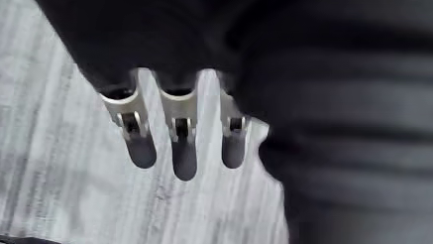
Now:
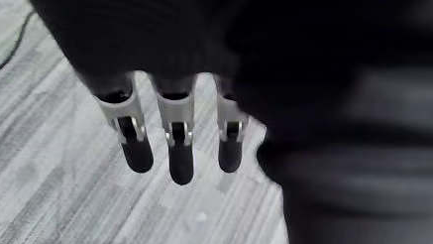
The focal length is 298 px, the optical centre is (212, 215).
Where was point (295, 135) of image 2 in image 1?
on the gripper
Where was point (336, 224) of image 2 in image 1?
on the gripper
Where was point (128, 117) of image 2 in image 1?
on the gripper
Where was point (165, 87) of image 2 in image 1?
on the gripper
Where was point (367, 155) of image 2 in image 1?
on the gripper
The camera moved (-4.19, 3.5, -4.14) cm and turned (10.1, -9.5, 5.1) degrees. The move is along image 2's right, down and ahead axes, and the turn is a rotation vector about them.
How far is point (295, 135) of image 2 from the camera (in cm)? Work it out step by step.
In image 1: it moves with the camera, so can't triangulate
Depth ≈ 5.7 cm
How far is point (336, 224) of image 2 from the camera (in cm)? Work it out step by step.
In image 1: it moves with the camera, so can't triangulate
Depth ≈ 6.3 cm
